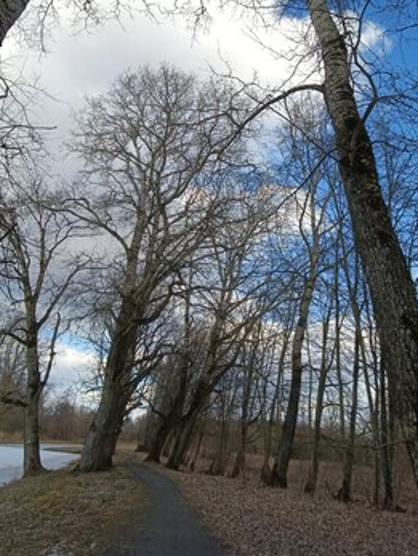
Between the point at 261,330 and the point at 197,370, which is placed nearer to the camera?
the point at 261,330

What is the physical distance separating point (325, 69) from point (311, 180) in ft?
3.42

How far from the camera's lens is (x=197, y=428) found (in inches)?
1234

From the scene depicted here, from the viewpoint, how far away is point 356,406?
16619 millimetres

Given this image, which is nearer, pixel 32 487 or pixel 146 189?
pixel 32 487

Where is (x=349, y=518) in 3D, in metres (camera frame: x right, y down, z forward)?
(3.05, 5.06, 12.15)

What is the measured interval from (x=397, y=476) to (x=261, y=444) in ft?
102

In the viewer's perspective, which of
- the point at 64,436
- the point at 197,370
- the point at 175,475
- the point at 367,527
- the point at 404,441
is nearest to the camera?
the point at 404,441

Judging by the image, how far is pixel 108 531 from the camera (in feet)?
26.8

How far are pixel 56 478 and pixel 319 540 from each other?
7.81 meters

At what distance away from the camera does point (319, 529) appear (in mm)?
9736

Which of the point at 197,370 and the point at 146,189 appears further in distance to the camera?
the point at 197,370

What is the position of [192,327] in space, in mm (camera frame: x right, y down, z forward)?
(-672, 1981, 22808)

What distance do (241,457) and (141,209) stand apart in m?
13.3

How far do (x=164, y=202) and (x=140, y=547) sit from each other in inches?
350

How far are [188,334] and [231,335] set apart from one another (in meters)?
2.25

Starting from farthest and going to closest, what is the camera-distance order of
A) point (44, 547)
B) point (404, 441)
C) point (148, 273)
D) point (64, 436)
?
point (64, 436)
point (148, 273)
point (44, 547)
point (404, 441)

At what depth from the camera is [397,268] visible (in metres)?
3.67

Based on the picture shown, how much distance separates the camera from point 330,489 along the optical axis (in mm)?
19962

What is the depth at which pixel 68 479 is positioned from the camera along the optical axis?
1333cm

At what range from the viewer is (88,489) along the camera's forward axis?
11736 millimetres

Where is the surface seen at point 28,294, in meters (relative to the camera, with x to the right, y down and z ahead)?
(-5.32, 0.38, 15.62)

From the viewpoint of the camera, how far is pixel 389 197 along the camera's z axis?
1331 cm
